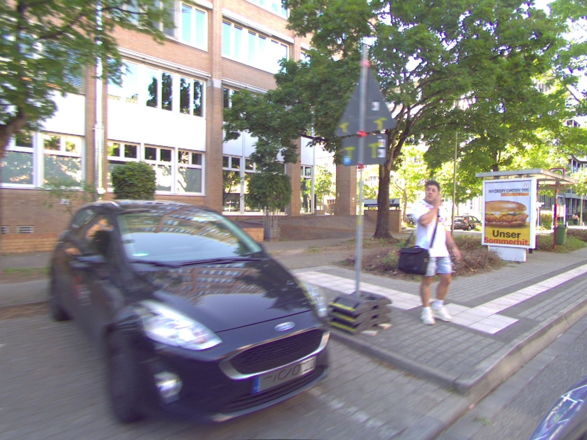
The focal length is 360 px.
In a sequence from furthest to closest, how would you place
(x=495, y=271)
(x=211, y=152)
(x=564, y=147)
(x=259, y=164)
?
(x=564, y=147), (x=211, y=152), (x=259, y=164), (x=495, y=271)

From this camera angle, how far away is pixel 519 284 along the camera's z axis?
697 cm

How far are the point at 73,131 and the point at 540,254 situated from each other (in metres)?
17.3

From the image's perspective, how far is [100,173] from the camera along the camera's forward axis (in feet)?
46.5

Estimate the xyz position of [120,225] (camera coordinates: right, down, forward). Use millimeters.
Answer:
(-1507, 43, 3123)

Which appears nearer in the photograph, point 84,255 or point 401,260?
point 84,255

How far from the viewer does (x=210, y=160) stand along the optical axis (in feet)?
58.8

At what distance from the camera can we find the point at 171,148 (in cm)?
1720

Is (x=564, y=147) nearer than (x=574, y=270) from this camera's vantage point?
No

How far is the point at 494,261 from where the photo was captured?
9622mm

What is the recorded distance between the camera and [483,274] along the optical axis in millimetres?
7853

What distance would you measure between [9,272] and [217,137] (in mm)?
12920

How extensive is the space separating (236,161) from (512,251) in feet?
51.3

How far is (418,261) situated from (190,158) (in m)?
15.4

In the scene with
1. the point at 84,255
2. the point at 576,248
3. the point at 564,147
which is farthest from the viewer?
the point at 564,147

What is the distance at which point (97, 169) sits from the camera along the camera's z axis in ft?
46.5

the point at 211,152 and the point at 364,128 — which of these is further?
the point at 211,152

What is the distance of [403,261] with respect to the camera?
4537mm

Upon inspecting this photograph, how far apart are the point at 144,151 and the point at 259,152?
8.32 m

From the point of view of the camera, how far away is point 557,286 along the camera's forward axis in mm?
7001

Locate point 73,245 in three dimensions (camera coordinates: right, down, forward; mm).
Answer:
(-2314, 255, 3743)

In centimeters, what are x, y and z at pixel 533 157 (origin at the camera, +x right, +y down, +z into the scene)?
(1923, -483, 2992)

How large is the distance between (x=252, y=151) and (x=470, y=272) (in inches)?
335
